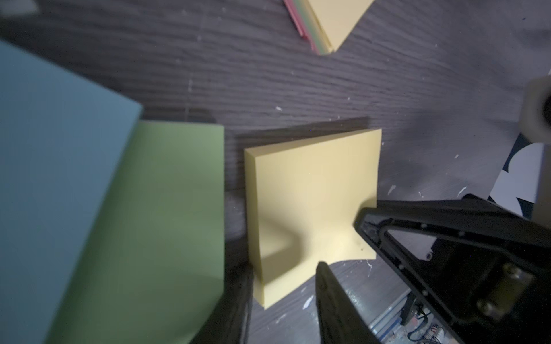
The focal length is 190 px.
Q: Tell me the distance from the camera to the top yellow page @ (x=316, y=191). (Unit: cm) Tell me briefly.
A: I'd say 9.0 cm.
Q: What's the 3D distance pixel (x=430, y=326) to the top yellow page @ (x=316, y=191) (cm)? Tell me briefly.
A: Looks like 43.8 cm.
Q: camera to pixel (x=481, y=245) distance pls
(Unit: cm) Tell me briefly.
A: Around 9.0 cm.
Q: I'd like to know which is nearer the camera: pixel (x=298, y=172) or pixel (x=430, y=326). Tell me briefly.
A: Pixel (x=298, y=172), I think.
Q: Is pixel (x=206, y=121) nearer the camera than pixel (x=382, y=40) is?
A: yes
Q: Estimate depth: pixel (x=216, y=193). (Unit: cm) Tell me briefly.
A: Depth: 6.2 cm.
